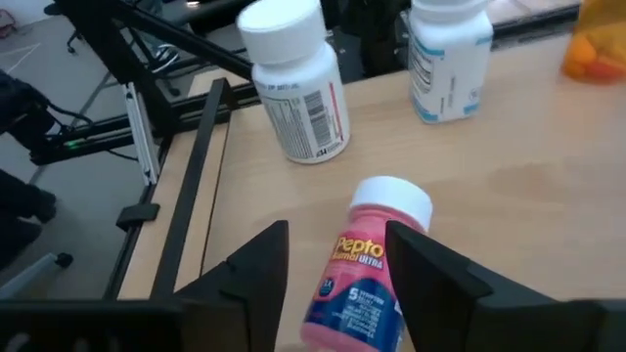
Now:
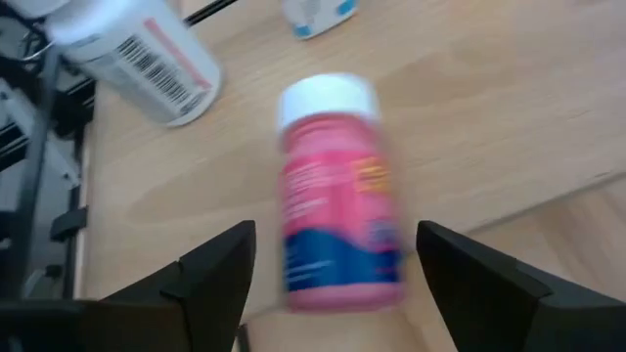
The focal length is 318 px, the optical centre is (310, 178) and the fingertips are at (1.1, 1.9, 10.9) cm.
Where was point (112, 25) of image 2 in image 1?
[311, 82]
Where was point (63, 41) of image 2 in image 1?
[262, 81]
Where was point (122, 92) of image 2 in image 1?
[279, 125]
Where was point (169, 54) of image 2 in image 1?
[333, 108]
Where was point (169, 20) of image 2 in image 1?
[338, 85]
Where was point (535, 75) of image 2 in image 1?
out of view
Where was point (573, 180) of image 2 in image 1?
out of view
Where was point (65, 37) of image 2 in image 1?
[265, 79]
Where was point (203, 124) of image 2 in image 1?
[328, 169]
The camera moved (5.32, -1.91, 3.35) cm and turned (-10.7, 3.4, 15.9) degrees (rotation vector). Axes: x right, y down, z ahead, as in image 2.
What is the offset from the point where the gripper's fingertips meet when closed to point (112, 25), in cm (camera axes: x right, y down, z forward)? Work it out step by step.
Same point in image 1: (311, 82)
Lens distortion: small
With the camera's turn undone = (311, 82) rotated by (10.7, -3.4, -15.9) degrees = (254, 19)
Shift in x = 254 − 112 = 142 px
Pixels from centre = 254 − 310 = -56 px
Depth = (focal length × move right − pixels from centre × move ahead) ÷ shift = (318 × 5.32 − (-56) × 3.35) ÷ 142 = (1691.76 − (-187.6)) ÷ 142 = 1879.36 ÷ 142 = 13.2 cm
Right of the camera = (x − centre x) × depth ÷ focal length = (112 − 310) × 13.2 ÷ 318 = -8.2 cm
Down from the camera = (y − centre y) × depth ÷ focal length = (25 − 178) × 13.2 ÷ 318 = -6.4 cm
From the fingertips = (right, down, depth) − fingertips = (-8.2, -6.4, 13.2) − (1.1, 1.9, 10.9) = (-9.3, -8.3, 2.3) cm
Between the fingers? no
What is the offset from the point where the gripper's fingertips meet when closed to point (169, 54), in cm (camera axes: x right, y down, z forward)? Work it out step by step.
Same point in image 1: (333, 108)
Lens distortion: small
With the camera's turn undone = (333, 108) rotated by (10.7, -3.4, -15.9) degrees = (285, 42)
Shift in x = 285 − 169 = 116 px
Pixels from centre = 285 − 310 = -25 px
Depth = (focal length × move right − pixels from centre × move ahead) ÷ shift = (318 × 5.32 − (-25) × 3.35) ÷ 116 = (1691.76 − (-83.75)) ÷ 116 = 1775.51 ÷ 116 = 15.3 cm
Right of the camera = (x − centre x) × depth ÷ focal length = (169 − 310) × 15.3 ÷ 318 = -6.8 cm
Down from the camera = (y − centre y) × depth ÷ focal length = (54 − 178) × 15.3 ÷ 318 = -6.0 cm
From the fingertips = (right, down, depth) − fingertips = (-6.8, -6.0, 15.3) − (1.1, 1.9, 10.9) = (-7.9, -7.9, 4.4) cm
Between the fingers? no
